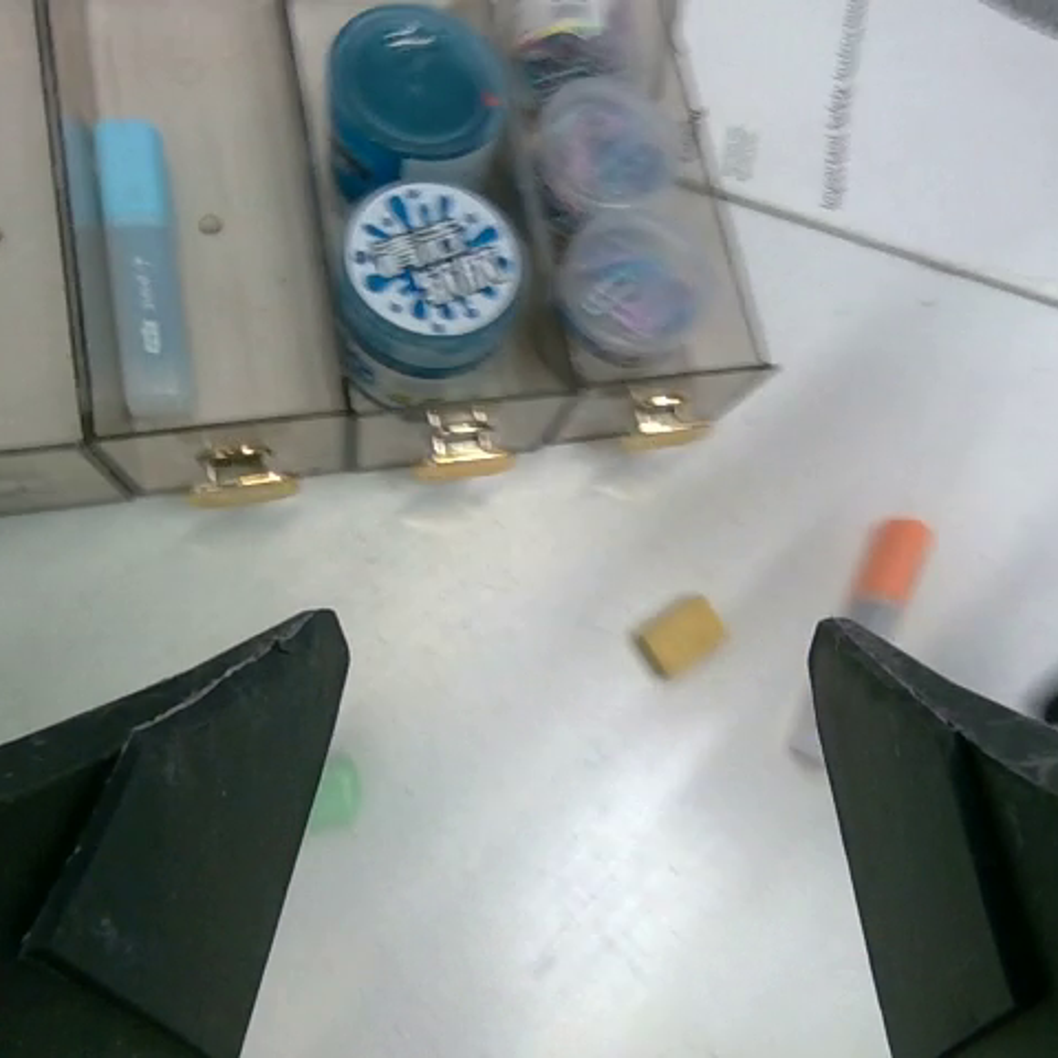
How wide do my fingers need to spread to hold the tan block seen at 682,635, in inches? The tan block seen at 682,635: about 1.5 in.
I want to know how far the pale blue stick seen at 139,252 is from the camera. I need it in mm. Around 331 mm.
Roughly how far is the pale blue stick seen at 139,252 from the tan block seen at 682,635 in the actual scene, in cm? approx 26.3 cm
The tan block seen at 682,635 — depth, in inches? Approximately 14.5 in.
